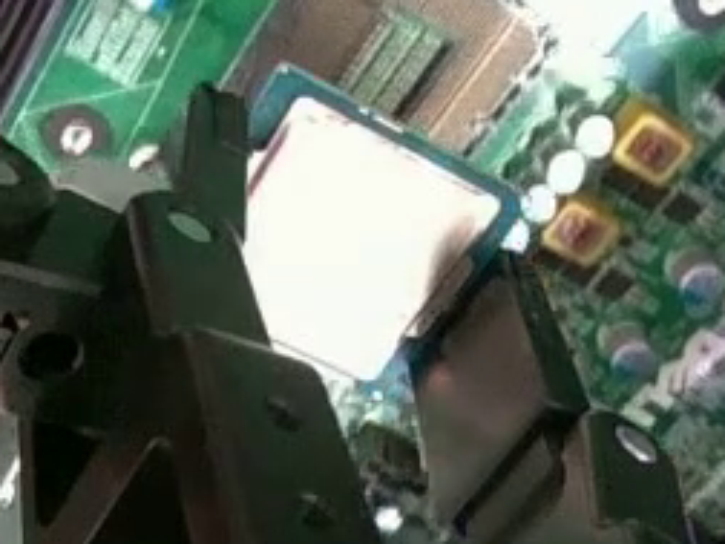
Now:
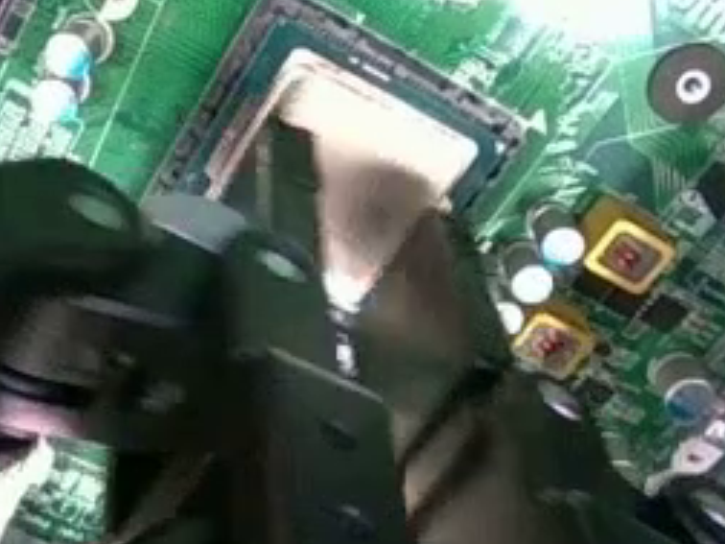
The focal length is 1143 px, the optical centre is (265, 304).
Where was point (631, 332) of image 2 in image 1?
[652, 226]
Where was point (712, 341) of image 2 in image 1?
[723, 236]
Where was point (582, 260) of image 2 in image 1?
[611, 153]
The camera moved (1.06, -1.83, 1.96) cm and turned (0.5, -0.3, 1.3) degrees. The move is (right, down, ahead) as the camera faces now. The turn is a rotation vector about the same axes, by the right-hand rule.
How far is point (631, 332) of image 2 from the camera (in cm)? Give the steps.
Same point in image 1: (652, 226)
Lens distortion: small
Without the rotation = (652, 226) rotated by (-0.5, 0.3, -1.3) degrees = (657, 227)
Shift in y = 227 - 332 = -105 px
Pixels from centre = 227 - 304 = -77 px
Depth = (focal length · move down - pixels from centre · move ahead) / shift = (1143 · (-1.83) - (-77) · 1.96) / (-105) = (-2091.69 - (-150.92)) / (-105) = -1940.77 / (-105) = 18.5 cm
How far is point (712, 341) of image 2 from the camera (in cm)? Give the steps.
Same point in image 1: (723, 236)
Lens distortion: small
Without the rotation = (723, 236) rotated by (-0.5, 0.3, -1.3) degrees = (728, 235)
Shift in y = 235 - 341 = -106 px
Pixels from centre = 235 - 304 = -69 px
Depth = (focal length · move down - pixels from centre · move ahead) / shift = (1143 · (-1.83) - (-69) · 1.96) / (-106) = (-2091.69 - (-135.24)) / (-106) = -1956.45 / (-106) = 18.5 cm
